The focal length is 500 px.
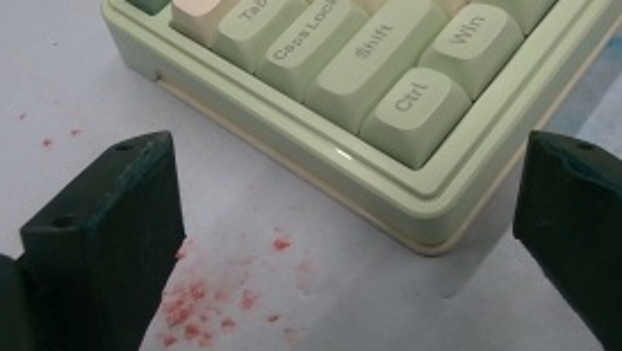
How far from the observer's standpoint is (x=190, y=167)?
164 mm

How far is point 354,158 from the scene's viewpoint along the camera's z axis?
0.398 ft

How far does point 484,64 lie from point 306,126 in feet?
0.15

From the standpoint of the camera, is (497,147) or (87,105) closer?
(497,147)

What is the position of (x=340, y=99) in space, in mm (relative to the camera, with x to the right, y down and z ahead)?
(7, -18, 121)

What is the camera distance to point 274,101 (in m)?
0.13

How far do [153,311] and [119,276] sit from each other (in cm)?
1.5

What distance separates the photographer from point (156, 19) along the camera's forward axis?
161 mm

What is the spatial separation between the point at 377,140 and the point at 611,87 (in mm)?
70

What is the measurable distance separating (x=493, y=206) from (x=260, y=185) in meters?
0.07

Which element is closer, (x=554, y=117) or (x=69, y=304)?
(x=69, y=304)

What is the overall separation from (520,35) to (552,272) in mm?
62

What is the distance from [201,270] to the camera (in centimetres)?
14.3

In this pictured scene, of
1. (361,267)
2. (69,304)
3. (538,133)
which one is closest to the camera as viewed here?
(69,304)

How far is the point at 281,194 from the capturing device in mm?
148

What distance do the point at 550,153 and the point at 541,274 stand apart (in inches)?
1.48

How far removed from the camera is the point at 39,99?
0.678 ft

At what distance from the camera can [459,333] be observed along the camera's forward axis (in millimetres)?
114

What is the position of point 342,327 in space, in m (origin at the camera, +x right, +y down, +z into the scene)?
(0.008, 0.038, 0.123)

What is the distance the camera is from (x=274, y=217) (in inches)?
5.70

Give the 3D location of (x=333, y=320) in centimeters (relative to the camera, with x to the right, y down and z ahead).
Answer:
(0.6, 3.7, 12.4)

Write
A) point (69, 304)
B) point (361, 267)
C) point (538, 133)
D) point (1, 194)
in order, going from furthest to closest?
point (1, 194) → point (361, 267) → point (538, 133) → point (69, 304)

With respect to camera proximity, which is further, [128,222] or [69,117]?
[69,117]
